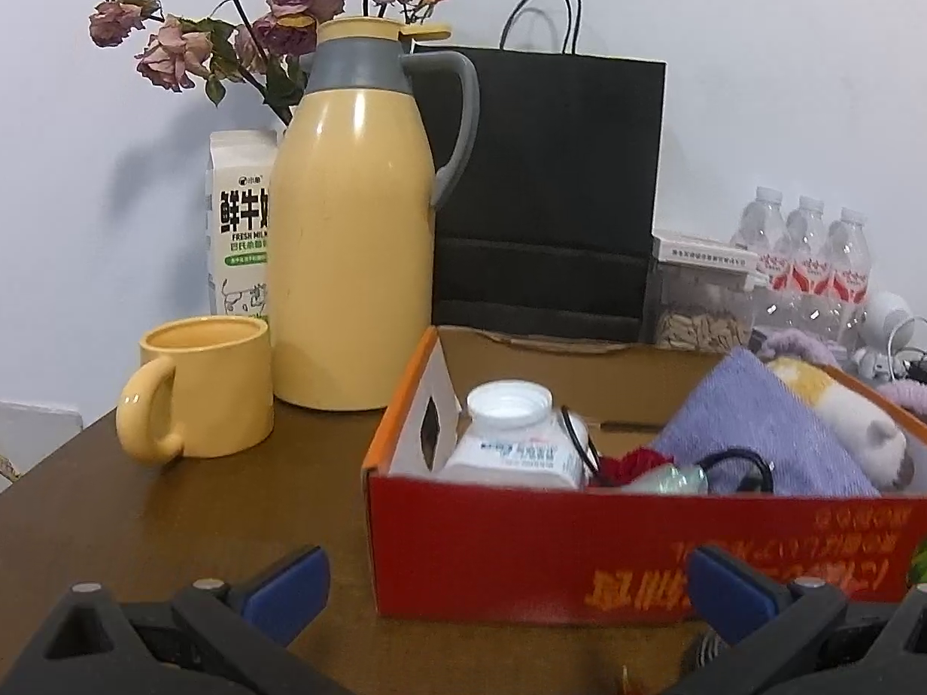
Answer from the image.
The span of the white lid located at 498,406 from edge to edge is 4.0 cm.
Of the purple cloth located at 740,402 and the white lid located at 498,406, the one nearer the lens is the white lid.
